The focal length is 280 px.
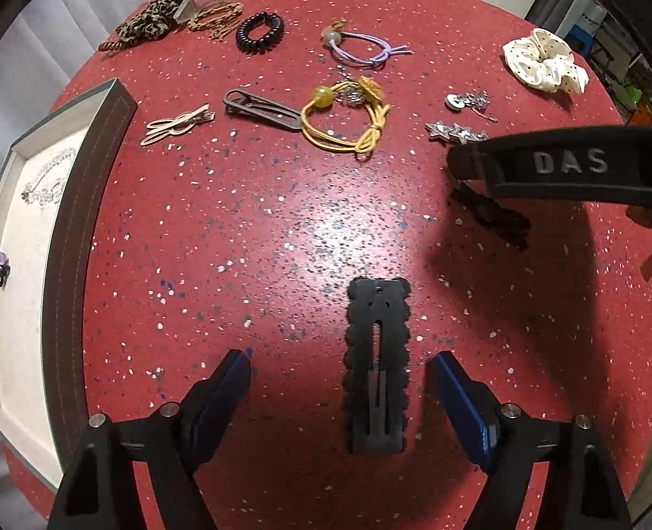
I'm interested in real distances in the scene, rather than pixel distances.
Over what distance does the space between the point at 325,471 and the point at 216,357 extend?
0.076 meters

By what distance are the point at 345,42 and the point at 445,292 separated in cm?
19.5

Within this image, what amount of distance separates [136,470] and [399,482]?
0.500 feet

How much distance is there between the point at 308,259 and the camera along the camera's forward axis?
0.128 meters

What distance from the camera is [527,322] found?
120mm

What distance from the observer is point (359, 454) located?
4.25 inches

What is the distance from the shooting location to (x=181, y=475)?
46mm

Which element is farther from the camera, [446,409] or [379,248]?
[379,248]

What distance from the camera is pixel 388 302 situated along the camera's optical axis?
118 mm

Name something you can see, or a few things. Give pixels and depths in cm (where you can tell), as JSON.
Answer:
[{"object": "grey tray", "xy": [97, 196]}, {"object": "silver chain", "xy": [48, 187]}, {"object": "red speckled table", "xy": [245, 241], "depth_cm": 13.0}, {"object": "black scalloped snap clip", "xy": [376, 368], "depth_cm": 11.4}]

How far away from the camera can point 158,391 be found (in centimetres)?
11.4

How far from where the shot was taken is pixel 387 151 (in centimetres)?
14.1

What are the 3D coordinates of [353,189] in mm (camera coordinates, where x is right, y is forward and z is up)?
(14, 135, 38)

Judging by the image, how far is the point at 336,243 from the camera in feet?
0.424

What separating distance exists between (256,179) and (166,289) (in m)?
0.073

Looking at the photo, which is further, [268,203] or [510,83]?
[510,83]

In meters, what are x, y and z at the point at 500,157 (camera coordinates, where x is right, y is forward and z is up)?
(0.052, 0.067, 0.033)

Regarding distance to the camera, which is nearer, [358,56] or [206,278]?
[206,278]
